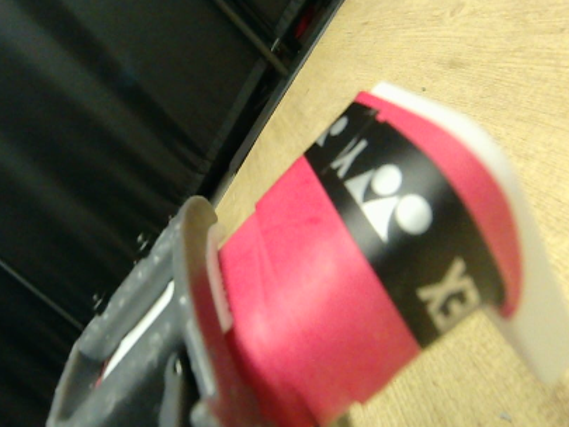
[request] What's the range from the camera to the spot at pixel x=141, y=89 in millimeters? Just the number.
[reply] 515
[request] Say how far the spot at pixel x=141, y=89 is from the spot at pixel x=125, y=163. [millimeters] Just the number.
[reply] 109
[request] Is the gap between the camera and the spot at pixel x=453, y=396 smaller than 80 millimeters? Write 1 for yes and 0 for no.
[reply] 0
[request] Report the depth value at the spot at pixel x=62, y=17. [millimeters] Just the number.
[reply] 445
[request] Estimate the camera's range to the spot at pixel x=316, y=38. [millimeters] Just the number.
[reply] 513
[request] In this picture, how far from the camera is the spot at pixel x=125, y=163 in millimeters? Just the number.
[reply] 548
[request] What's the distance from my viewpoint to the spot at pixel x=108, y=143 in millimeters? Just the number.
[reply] 530
